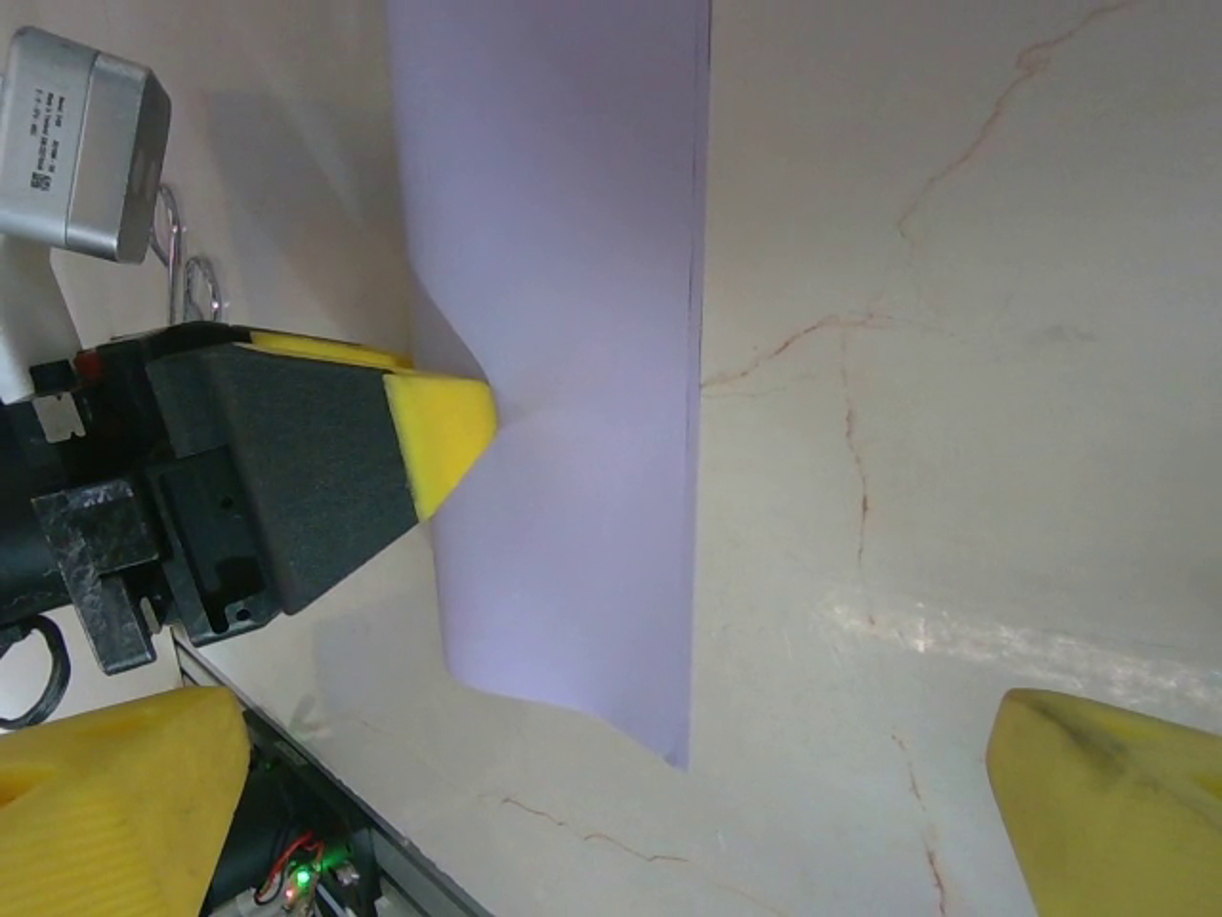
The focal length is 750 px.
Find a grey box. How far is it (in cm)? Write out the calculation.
Location: (71, 146)
Edge pixels: (61, 249), (95, 51)
Size in the image = sqrt((95 - 61)**2 + (249 - 51)**2) = 201 px
Real size ~ 4.3 cm
Distance from the camera = focal length * real size / size in the image = 750 * 4.3 / 201 = 16.0 cm
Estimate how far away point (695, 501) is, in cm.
17.3
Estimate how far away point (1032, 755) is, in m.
0.086
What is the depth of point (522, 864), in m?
0.278
